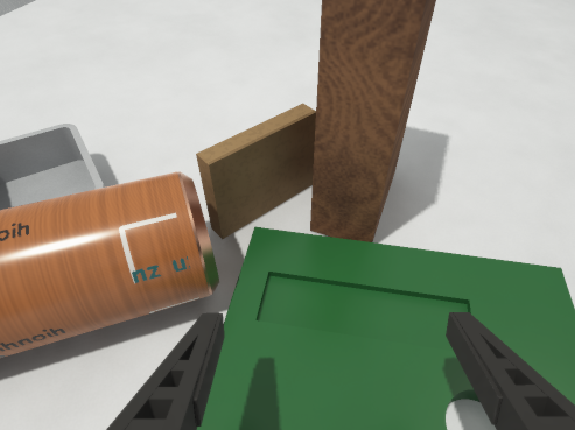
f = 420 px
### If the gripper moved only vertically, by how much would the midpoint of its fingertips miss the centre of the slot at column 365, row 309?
0.04m.

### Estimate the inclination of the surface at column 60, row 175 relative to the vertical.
90°.

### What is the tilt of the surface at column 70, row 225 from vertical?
78°.

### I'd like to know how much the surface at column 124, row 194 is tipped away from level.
10°.

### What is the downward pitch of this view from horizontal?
47°.

